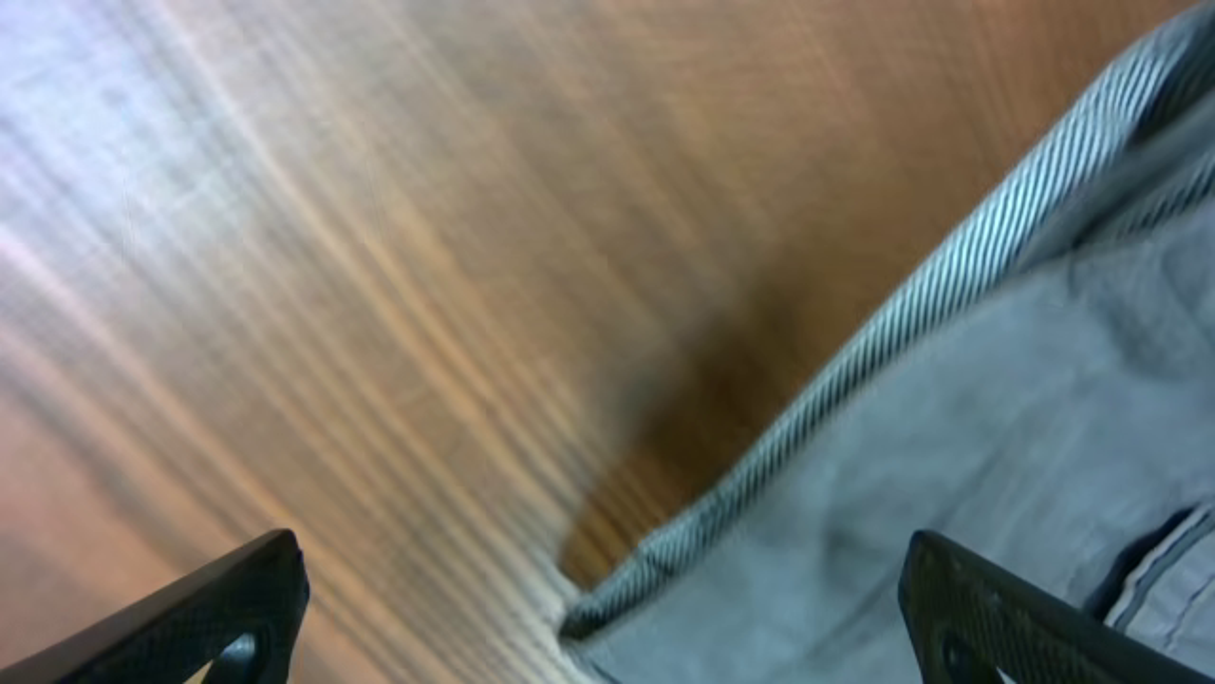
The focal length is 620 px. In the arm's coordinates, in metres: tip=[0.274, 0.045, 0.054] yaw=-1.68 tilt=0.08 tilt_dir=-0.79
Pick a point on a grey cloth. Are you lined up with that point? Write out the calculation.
Grey cloth: pixel (1018, 437)
Spot straight below the gripper: (592, 368)
Gap right in the image: about 0.122 m
Gap up in the image: about -0.024 m
Image right, in the arm's axes = (cos(yaw), sin(yaw)) = (cos(-1.68), sin(-1.68)) = (-0.109, -0.994)
Image up, in the arm's axes = (-sin(yaw), cos(yaw)) = (0.994, -0.109)
Move = gap right * image right + gap up * image up = 0.122 * (-0.109, -0.994) + (-0.024) * (0.994, -0.109) = (-0.037, -0.119) m
New position = tip + move = (0.274, 0.045) + (-0.037, -0.119) = (0.237, -0.074) m
Length of the move = sqrt((-0.037)^2 + (-0.119)^2) = 0.125 m
Lined up (within 0.02 m)? 0.125 >= 0.02, so no
